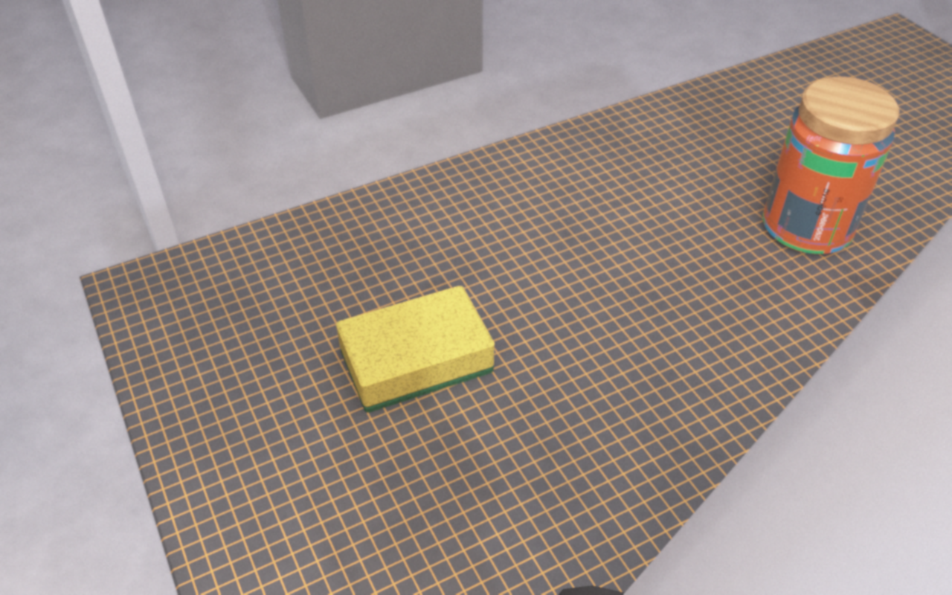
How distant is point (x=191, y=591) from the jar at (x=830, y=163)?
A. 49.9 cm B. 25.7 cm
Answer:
A
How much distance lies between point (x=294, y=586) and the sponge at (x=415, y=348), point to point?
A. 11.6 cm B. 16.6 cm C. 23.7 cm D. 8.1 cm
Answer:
B
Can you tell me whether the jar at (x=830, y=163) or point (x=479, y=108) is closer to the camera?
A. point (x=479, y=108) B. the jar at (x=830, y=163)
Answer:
B
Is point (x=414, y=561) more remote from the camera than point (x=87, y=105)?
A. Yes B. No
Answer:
B
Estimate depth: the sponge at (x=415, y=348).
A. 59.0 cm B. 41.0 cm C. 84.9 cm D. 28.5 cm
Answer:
A
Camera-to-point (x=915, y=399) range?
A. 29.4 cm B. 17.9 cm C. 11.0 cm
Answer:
C
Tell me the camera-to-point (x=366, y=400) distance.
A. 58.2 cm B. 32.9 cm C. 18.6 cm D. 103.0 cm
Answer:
A
